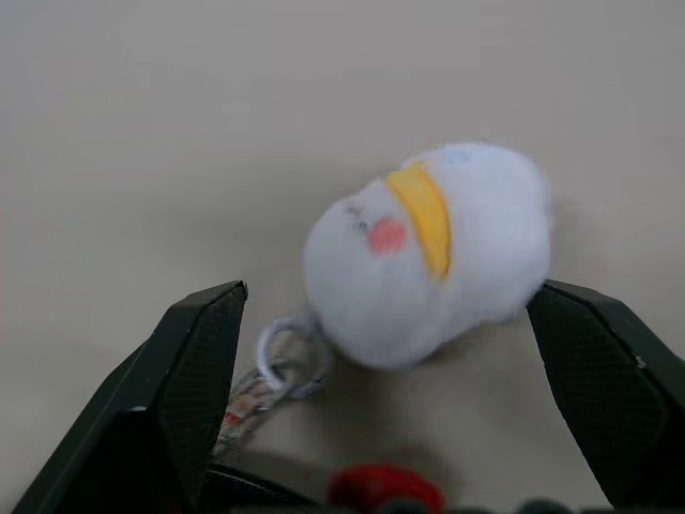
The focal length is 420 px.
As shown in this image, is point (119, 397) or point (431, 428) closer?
point (119, 397)

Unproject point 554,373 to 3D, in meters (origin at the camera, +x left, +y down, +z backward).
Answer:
(-0.044, 0.024, -0.085)

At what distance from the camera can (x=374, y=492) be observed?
0.277 feet

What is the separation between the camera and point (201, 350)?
73mm

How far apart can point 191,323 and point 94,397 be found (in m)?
0.018

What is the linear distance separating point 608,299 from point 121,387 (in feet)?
0.279

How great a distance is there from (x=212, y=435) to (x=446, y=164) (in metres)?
0.072

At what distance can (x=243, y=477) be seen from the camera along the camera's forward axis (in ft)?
0.291

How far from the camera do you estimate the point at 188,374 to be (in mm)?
68

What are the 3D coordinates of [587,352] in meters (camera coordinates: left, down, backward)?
(-0.045, 0.018, -0.075)

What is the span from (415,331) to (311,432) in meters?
0.038

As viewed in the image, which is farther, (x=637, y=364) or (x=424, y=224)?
(x=424, y=224)

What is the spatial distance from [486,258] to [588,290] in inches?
0.80

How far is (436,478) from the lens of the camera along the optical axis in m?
0.095

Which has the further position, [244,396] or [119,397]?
[244,396]

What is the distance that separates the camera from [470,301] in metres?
0.090

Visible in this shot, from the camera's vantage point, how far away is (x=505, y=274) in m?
0.089

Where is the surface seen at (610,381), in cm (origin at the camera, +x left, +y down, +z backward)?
(-4.5, 2.1, -6.9)

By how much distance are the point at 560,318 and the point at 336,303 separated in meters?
0.046

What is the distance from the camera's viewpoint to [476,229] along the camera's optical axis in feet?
0.290

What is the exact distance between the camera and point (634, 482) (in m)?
0.064
